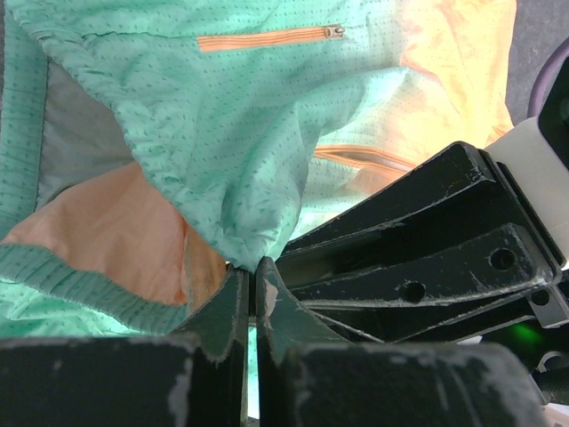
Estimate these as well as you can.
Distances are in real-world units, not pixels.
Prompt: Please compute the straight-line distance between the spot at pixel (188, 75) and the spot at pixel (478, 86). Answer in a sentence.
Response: Measured point to point, the spot at pixel (188, 75) and the spot at pixel (478, 86) are 411 mm apart.

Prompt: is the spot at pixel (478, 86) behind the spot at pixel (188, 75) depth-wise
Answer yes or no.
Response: yes

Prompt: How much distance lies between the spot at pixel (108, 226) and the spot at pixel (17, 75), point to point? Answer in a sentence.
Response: The spot at pixel (108, 226) and the spot at pixel (17, 75) are 99 mm apart.

